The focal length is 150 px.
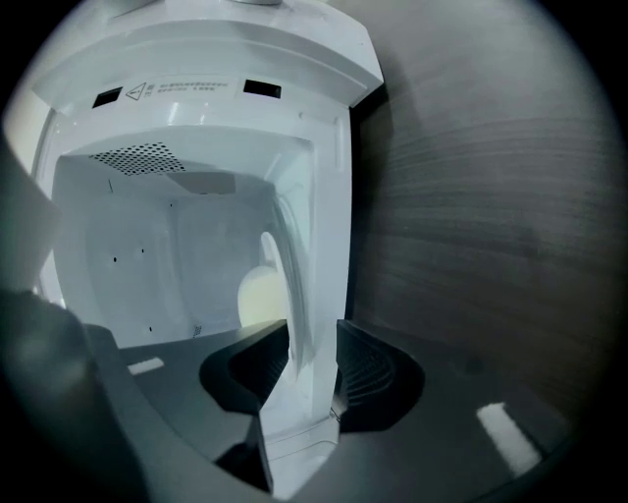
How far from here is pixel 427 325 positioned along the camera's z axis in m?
0.070

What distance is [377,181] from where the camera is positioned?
0.098m

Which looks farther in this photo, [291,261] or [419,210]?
[291,261]

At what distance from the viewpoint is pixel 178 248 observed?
9.09 inches

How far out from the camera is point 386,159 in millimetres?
88

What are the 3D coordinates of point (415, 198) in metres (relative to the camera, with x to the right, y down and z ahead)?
(0.059, -0.029, 0.074)

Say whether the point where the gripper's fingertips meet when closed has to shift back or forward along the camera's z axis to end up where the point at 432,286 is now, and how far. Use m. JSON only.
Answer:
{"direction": "back", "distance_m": 0.038}

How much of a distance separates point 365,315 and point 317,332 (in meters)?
0.042

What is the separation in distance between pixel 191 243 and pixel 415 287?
0.347 metres

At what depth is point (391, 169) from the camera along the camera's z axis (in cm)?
8.6

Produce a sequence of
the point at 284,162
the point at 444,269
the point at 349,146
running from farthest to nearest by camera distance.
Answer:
the point at 284,162 → the point at 349,146 → the point at 444,269

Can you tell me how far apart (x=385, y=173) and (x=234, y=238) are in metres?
0.283

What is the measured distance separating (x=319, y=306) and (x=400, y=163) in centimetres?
10.8

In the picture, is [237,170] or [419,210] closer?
[419,210]

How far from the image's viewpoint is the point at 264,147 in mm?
94

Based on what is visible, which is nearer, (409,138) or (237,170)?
(409,138)

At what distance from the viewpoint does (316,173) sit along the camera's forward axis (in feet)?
0.315

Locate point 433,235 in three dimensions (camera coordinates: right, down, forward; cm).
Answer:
(6.4, -0.8, 6.7)

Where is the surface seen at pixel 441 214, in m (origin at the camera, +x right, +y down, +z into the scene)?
(0.066, -0.018, 0.062)

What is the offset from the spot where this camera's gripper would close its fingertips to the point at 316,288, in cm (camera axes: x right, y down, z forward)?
(0.9, -2.4, 0.4)

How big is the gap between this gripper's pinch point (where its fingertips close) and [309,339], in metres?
0.020

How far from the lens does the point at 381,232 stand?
3.87 inches

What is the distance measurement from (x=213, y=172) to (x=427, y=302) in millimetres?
205

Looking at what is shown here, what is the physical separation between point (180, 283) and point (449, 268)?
1.277ft

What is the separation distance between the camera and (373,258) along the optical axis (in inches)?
4.17

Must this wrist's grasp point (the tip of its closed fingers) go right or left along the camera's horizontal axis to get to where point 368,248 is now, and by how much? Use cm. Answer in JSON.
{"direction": "right", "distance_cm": 4.9}

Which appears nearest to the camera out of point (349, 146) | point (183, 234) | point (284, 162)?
point (349, 146)
